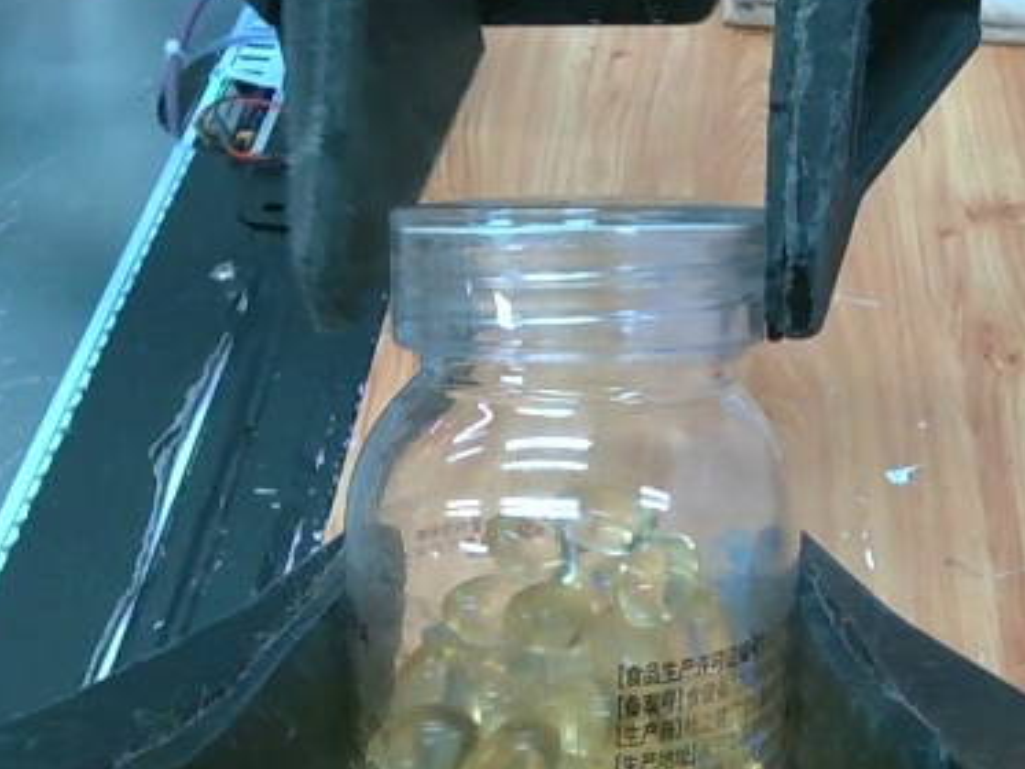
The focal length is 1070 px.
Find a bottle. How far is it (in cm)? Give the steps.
Location: (572, 536)
Edges: (364, 642), (784, 642)
Span in the image = 784 - 364 = 420 px
Actual span ≈ 4.3 cm
Depth = focal length × actual span / span in the image = 1070 × 4.3 / 420 = 11.0 cm
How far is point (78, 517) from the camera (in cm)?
41.3
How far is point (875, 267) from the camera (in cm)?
50.0
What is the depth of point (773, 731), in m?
0.112
